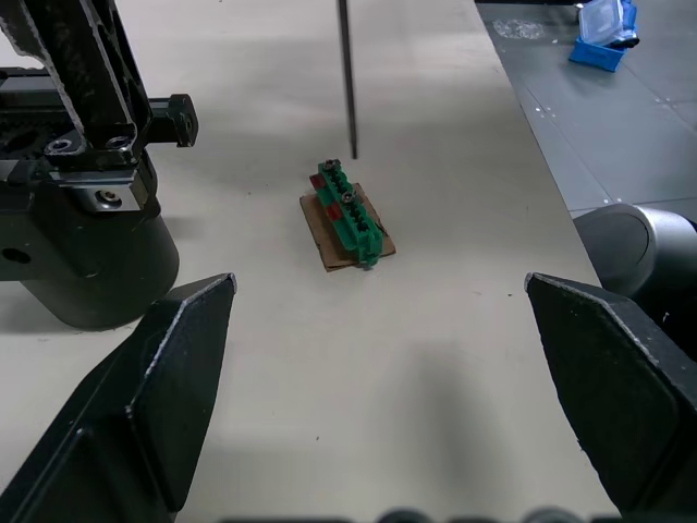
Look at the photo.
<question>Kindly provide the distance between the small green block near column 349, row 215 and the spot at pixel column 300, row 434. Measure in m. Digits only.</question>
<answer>0.076</answer>
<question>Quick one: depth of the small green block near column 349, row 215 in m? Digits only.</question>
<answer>0.157</answer>
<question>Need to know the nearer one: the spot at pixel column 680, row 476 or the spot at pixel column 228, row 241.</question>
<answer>spot at pixel column 680, row 476</answer>
